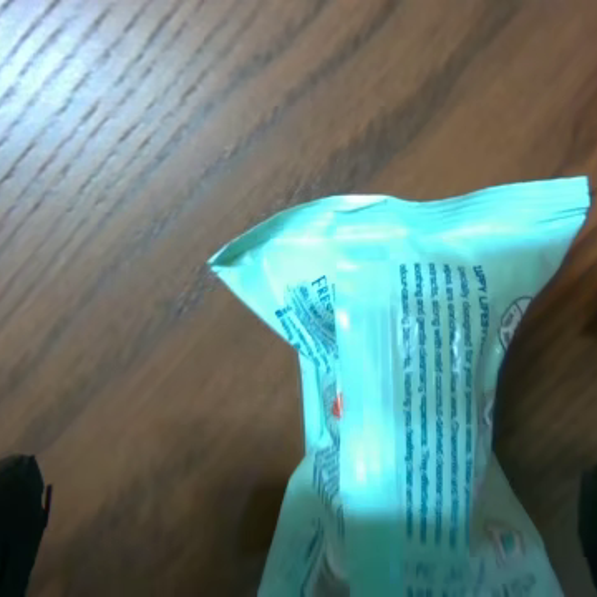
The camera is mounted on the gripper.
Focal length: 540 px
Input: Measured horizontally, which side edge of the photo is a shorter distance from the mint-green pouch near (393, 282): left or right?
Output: right
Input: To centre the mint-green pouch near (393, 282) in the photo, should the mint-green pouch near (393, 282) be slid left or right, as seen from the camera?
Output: left
